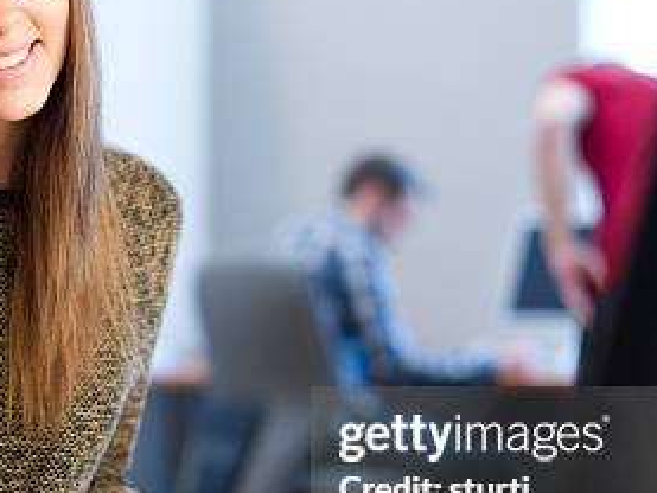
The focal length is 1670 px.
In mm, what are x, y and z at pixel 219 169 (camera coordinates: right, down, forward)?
(-466, -330, 7149)

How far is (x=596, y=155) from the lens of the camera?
10.3 feet

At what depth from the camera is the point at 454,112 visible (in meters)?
6.66

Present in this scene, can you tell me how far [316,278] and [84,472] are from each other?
4.02 metres

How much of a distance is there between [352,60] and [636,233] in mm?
6229

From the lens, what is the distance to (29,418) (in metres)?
1.37

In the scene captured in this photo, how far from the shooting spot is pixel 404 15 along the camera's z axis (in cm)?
680

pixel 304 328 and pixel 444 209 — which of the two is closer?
pixel 304 328

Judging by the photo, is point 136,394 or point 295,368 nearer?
point 136,394

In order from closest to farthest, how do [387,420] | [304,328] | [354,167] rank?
[387,420], [304,328], [354,167]

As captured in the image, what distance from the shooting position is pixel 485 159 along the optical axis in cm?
659

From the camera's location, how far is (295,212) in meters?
6.95

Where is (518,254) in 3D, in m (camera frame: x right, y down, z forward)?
(0.65, 0.03, 5.79)

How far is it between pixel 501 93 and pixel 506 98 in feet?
0.10

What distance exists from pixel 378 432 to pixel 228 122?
6192mm

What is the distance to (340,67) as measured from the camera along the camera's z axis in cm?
692

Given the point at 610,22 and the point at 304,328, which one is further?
the point at 610,22

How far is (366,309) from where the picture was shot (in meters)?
5.32

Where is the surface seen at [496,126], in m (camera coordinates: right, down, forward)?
(0.65, -0.46, 6.57)

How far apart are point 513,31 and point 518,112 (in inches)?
12.5

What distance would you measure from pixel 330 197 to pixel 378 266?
56.8 inches

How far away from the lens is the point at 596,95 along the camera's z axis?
333 cm

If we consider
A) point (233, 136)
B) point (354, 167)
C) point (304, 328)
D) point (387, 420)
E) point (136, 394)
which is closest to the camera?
point (387, 420)
